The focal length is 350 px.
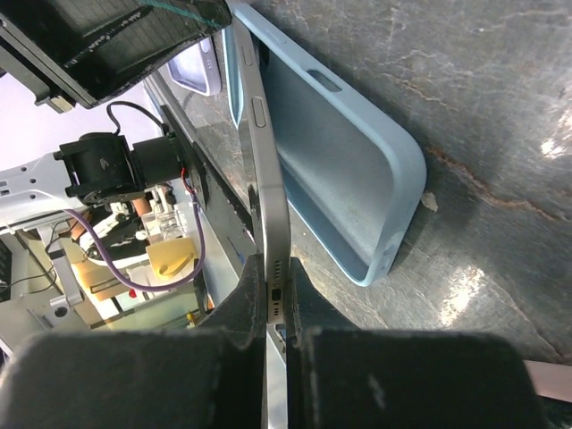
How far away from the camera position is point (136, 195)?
47.2 cm

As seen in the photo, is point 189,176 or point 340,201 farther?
point 189,176

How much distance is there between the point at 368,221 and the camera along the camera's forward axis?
0.144 meters

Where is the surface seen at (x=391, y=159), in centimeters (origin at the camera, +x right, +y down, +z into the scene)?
(3.1, -1.6, 10.0)

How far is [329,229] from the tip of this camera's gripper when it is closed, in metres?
0.033

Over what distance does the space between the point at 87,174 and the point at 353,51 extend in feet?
1.314

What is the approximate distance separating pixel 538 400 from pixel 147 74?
0.637 feet

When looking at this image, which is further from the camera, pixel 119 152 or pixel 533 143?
pixel 119 152

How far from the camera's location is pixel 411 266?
0.435ft

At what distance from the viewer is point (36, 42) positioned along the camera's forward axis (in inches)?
5.87

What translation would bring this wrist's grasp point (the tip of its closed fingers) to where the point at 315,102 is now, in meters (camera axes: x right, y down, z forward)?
(0.016, -0.071, 0.005)

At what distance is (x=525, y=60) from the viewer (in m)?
0.075

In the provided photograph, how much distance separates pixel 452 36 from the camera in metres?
0.088

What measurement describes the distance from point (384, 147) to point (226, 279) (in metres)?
0.474

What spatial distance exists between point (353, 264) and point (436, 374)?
0.123 m

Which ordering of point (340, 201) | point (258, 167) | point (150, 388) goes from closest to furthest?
point (150, 388) < point (258, 167) < point (340, 201)

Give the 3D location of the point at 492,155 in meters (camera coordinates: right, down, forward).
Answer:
(0.053, -0.015, 0.089)

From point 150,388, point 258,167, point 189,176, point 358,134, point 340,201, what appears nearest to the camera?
point 150,388

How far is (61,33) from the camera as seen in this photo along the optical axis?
15.9cm

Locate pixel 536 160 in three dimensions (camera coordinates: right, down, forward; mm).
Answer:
(58, -13, 79)

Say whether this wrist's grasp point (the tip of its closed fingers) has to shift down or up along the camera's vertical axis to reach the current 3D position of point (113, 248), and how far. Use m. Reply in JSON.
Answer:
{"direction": "down", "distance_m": 0.123}

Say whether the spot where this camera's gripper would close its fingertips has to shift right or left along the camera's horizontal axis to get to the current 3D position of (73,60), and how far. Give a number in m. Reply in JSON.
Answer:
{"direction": "left", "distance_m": 0.097}

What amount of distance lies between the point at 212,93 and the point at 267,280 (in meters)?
0.206

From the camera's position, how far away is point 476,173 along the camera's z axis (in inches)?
3.73

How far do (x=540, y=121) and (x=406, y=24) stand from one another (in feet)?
0.152

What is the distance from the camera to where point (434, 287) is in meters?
0.125

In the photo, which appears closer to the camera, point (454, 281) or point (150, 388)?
point (150, 388)
